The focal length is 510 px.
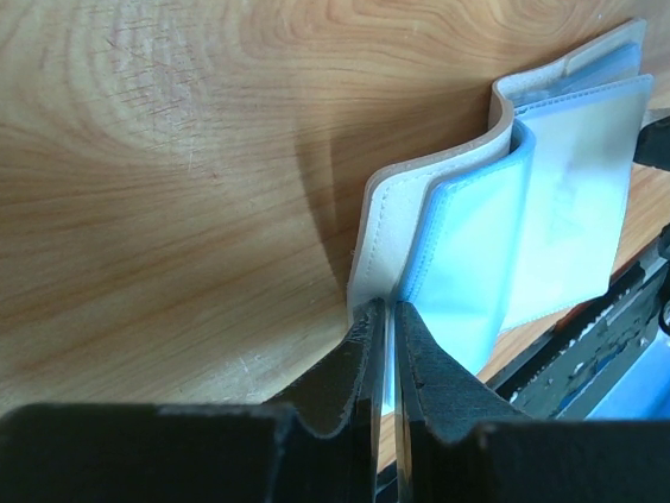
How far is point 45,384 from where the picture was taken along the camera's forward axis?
10.1cm

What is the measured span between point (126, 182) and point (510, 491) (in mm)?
84

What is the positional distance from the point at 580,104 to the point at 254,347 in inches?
4.93

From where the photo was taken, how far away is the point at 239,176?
4.22 inches

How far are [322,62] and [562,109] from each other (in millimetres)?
89

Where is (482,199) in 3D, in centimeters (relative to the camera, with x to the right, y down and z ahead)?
(4.1, -1.5, 14.0)

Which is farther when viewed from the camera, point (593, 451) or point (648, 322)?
point (648, 322)

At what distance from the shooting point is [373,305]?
5.33 inches

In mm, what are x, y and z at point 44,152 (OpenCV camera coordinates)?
(-45, -15, 85)

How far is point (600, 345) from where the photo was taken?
13.26 inches

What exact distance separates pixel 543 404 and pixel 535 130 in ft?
0.705

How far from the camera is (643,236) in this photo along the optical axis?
0.298 m

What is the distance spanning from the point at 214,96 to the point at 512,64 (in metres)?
0.093

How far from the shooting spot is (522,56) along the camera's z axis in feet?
0.484

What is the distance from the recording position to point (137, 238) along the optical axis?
0.328ft

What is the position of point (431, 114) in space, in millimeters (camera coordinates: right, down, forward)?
(26, -36, 134)

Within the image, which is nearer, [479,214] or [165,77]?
[165,77]

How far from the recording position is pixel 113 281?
0.101 m

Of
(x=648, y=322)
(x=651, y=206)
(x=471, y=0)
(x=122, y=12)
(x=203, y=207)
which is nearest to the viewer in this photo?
(x=122, y=12)

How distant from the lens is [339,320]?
0.481 feet

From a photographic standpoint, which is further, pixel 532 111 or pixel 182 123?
pixel 532 111

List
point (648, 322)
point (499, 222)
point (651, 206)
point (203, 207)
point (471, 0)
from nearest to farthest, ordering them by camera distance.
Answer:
point (203, 207) → point (471, 0) → point (499, 222) → point (651, 206) → point (648, 322)

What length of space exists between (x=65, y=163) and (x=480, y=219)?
102mm
